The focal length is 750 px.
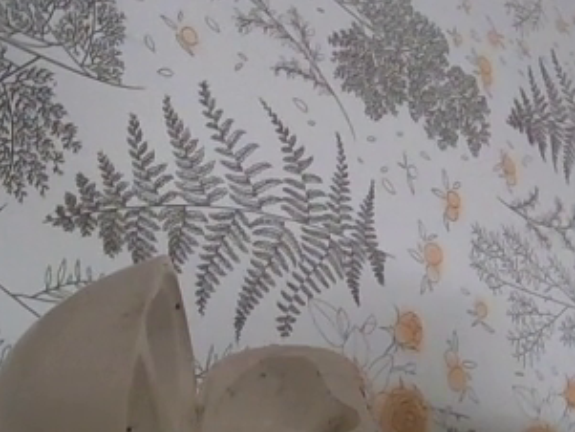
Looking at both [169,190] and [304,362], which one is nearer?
[304,362]

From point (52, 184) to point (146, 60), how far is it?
0.066m

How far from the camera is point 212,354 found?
0.893 ft

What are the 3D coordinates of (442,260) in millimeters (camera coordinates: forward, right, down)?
(370, 77, 23)

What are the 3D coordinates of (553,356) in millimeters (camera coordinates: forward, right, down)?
(413, 149, 79)

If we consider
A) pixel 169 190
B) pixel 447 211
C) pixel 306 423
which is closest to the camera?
pixel 306 423

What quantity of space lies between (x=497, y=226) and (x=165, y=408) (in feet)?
1.177

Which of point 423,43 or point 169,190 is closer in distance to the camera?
point 169,190

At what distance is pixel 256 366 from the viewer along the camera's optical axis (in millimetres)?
90

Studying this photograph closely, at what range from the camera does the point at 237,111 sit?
1.012ft

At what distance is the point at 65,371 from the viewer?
0.063 metres

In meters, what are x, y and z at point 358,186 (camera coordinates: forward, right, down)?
(0.344, 0.032, -0.013)

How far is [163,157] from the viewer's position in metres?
0.280

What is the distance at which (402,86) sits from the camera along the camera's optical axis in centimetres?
38.3

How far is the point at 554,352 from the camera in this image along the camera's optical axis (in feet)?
1.364

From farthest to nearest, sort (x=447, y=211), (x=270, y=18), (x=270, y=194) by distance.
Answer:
(x=447, y=211) > (x=270, y=18) > (x=270, y=194)

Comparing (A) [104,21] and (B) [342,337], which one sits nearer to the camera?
(A) [104,21]

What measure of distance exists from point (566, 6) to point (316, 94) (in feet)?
0.887

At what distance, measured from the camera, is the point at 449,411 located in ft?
1.139

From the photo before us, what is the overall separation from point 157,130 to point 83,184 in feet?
0.128

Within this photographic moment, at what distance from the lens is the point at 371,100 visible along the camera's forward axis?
1.196 feet

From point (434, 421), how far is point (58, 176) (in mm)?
201

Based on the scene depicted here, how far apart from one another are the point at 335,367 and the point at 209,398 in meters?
0.016
